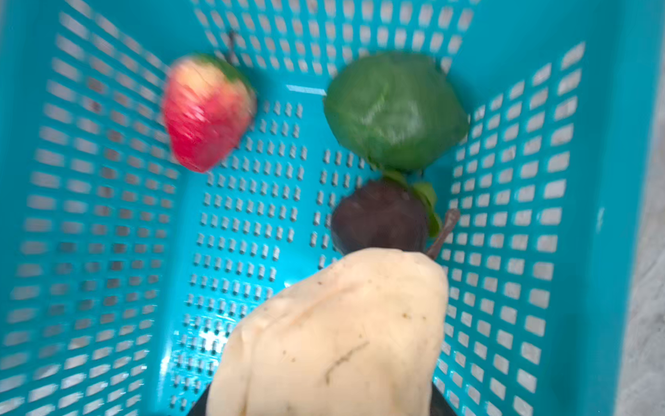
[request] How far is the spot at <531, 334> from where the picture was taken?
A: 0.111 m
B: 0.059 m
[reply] A
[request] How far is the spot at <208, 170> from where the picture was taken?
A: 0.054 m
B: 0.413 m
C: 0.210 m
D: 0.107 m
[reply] C
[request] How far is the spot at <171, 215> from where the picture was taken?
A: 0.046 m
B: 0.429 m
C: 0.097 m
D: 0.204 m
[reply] D
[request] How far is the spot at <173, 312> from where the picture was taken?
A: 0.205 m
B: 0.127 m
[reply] A
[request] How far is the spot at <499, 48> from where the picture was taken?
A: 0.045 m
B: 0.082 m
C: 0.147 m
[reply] C
